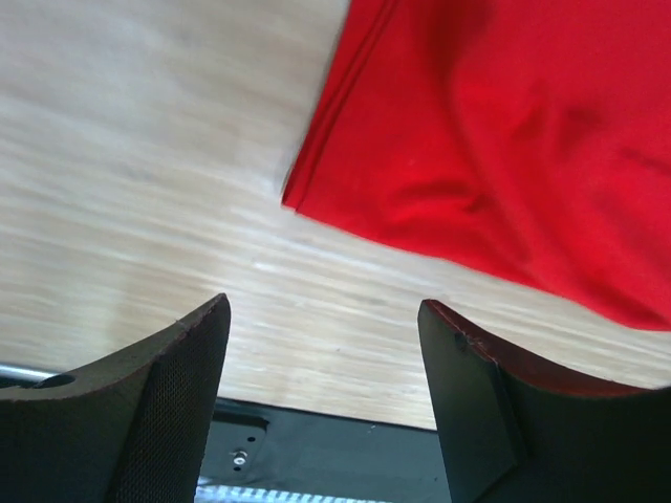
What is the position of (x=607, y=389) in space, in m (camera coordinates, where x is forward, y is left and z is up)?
(0.067, -0.044, -0.022)

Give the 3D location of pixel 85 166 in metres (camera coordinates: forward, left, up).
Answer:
(0.195, 0.120, 0.042)

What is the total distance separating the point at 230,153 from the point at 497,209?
147 mm

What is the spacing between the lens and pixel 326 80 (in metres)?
0.187

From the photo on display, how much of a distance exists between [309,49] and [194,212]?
3.89 inches

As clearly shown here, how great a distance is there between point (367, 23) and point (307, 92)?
0.039m

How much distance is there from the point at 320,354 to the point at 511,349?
0.662 feet

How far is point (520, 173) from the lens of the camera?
21.9 cm

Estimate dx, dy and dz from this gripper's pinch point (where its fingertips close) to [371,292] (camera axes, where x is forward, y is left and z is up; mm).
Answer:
(110, -25, -6)

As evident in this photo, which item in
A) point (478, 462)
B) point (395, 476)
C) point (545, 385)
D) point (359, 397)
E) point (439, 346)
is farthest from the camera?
point (395, 476)

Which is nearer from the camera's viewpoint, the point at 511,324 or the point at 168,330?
the point at 168,330

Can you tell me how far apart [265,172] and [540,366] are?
0.523 feet

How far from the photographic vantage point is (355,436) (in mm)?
338

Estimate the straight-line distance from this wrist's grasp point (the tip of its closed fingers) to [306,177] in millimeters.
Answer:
84

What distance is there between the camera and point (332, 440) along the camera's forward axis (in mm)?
336

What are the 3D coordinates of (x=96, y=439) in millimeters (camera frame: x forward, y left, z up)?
(62, 37, -29)

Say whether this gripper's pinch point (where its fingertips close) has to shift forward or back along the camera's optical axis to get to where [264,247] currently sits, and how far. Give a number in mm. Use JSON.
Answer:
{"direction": "forward", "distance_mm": 83}

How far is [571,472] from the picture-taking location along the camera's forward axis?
60 mm

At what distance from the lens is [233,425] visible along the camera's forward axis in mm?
299

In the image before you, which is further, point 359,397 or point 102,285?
point 359,397

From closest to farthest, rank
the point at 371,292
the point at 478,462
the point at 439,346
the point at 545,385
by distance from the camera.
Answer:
the point at 545,385, the point at 478,462, the point at 439,346, the point at 371,292

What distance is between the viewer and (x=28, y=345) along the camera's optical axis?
0.249 meters

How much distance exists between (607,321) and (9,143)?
1.248ft

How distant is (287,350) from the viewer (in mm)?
277

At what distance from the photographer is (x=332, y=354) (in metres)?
0.285

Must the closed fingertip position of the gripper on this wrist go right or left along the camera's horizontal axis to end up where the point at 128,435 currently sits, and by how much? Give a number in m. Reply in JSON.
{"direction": "left", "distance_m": 0.033}
